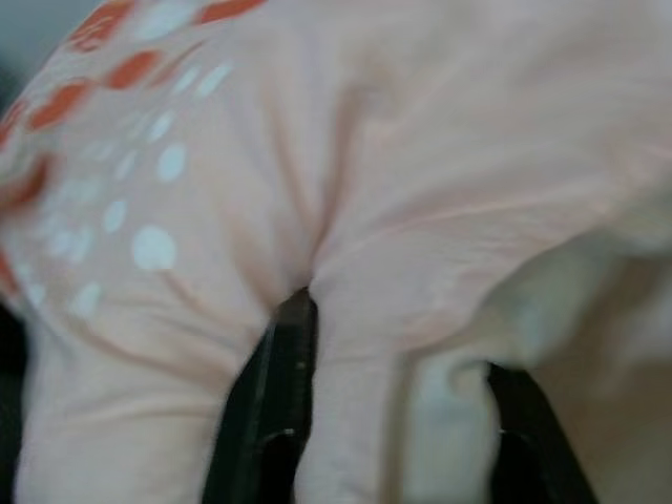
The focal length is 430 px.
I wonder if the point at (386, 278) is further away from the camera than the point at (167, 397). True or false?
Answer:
False
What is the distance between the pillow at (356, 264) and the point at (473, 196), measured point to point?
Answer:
About 25 mm
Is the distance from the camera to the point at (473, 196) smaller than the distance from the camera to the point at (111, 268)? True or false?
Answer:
True
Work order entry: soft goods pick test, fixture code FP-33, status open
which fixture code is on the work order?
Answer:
The fixture code is FP-33.
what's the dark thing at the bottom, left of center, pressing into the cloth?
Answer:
a black gripper finger
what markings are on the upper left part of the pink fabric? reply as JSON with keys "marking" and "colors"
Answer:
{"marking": "spots and blotches", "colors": ["white", "orange-red"]}
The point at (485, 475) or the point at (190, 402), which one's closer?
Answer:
The point at (485, 475)
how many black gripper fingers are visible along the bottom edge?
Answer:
Two black gripper fingers are visible.
